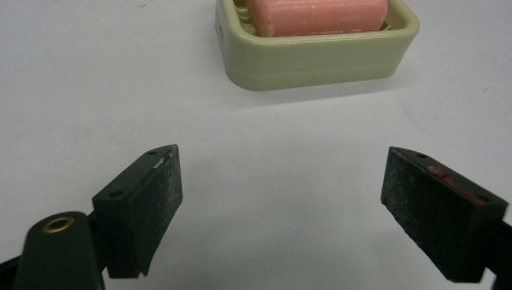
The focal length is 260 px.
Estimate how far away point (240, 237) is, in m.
0.12
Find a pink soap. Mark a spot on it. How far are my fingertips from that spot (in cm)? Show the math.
Where the fingertips would meet: pixel (278, 162), depth ≈ 11.4 cm
Pink soap: pixel (283, 17), depth ≈ 14.1 cm
Ahead = object depth - fingertip depth = 14.1 - 11.4 = 2.7 cm
Right of the fingertips ≈ 0.5 cm
Down from the fingertips ≈ -7.6 cm
Straight-line distance = sqrt(ahead^2 + right^2 + down^2) = sqrt(2.7^2 + 0.5^2 + (-7.6)^2) = 8.1 cm
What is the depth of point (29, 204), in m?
0.12
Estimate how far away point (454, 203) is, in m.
0.07
